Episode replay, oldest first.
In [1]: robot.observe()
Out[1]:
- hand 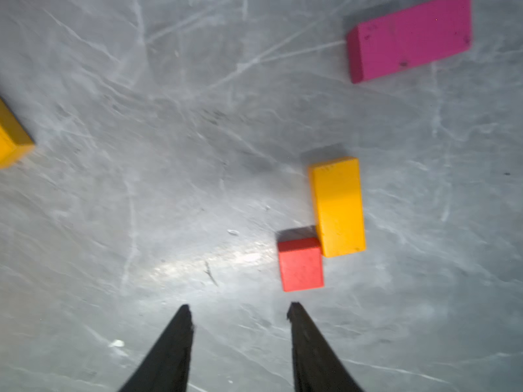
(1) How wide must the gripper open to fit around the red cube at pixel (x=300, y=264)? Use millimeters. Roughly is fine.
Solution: About 30 mm.
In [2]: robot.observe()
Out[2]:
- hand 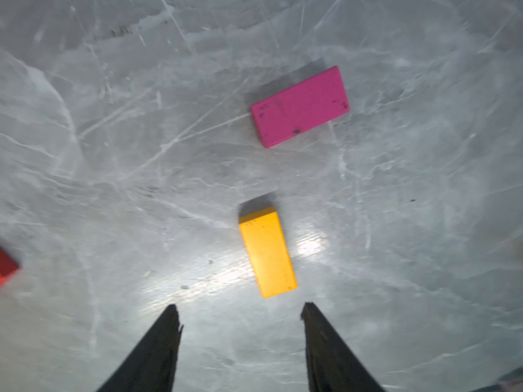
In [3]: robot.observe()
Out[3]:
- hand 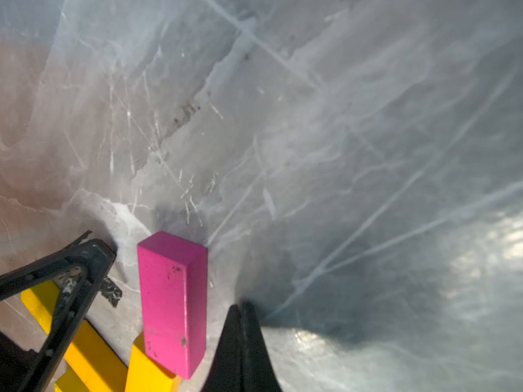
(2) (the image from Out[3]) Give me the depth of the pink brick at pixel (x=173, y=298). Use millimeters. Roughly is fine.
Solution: About 96 mm.
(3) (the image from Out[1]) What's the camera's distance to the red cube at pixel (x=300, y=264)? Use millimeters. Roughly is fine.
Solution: About 156 mm.
